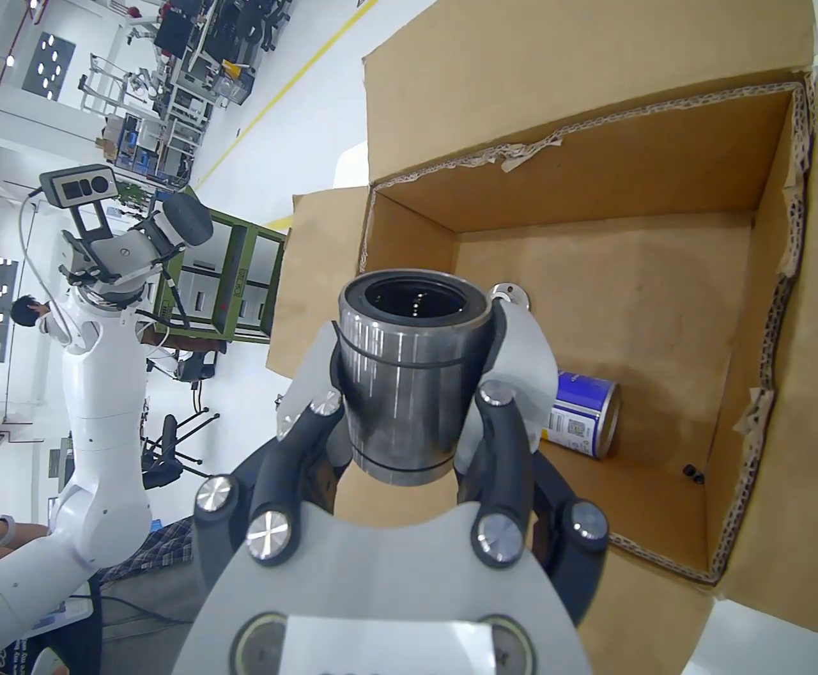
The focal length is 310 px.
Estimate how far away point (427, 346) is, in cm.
8.5
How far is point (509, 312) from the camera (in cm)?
10.1
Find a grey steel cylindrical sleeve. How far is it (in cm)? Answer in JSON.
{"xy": [410, 376], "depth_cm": 9.0}
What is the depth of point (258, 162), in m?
2.993
